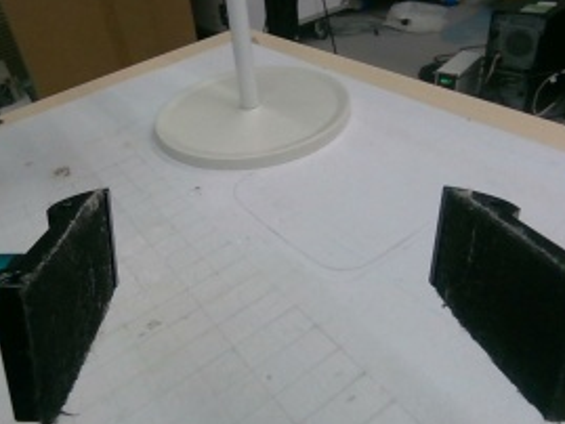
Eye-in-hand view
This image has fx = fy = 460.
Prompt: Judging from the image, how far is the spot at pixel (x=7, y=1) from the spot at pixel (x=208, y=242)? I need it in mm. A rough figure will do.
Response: 1744

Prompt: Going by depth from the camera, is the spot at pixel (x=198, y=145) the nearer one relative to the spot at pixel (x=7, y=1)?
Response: Yes.

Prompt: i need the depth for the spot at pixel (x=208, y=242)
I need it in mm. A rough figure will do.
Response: 343

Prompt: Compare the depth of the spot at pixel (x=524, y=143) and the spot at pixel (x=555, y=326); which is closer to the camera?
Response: spot at pixel (x=555, y=326)

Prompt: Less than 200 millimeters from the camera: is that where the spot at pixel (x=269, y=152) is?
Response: No.

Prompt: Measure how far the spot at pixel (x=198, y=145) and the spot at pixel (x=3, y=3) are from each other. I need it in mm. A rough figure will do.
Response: 1626

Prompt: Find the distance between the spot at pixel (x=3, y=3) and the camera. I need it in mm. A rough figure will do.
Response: 1546

